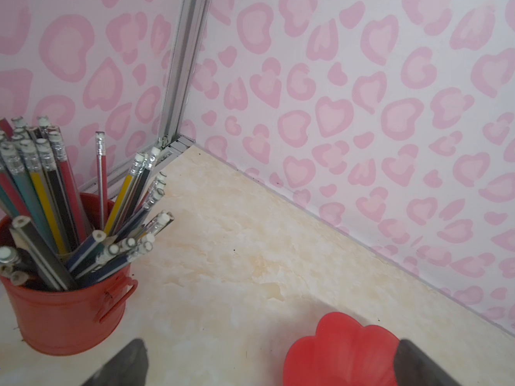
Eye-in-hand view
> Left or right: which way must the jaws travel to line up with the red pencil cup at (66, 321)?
Left.
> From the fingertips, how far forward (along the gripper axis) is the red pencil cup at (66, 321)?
9 centimetres.
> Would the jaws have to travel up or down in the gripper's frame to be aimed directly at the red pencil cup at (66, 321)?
Down.
